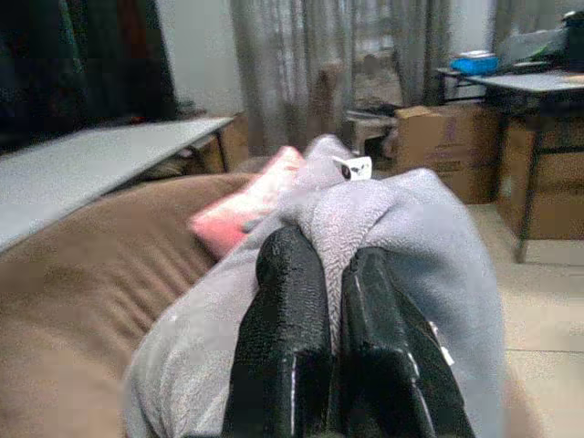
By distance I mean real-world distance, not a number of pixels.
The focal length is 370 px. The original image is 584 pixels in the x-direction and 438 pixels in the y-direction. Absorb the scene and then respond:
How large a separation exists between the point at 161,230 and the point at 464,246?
628mm

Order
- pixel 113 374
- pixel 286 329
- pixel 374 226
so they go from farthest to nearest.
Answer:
pixel 113 374, pixel 374 226, pixel 286 329

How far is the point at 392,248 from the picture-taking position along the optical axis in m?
0.093

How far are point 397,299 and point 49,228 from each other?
25.90 inches

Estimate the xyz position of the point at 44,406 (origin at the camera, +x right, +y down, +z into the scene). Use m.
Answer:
(-0.256, 0.191, 0.382)

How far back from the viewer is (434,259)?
0.317 feet

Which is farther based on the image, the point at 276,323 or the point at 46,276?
the point at 46,276

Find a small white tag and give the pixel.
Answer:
[354,167]

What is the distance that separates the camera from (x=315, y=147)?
666 mm

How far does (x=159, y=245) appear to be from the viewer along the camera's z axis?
0.646m

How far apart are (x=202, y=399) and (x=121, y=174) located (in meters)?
0.900

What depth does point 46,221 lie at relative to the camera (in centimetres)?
64.7

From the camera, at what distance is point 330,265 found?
81mm

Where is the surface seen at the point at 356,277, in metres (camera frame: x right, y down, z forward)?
(0.012, 0.012, 0.075)

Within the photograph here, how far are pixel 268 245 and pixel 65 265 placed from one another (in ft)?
1.812

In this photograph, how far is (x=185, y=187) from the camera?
78.3cm

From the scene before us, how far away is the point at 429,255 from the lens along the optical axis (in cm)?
9.6

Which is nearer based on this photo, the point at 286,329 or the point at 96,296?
the point at 286,329
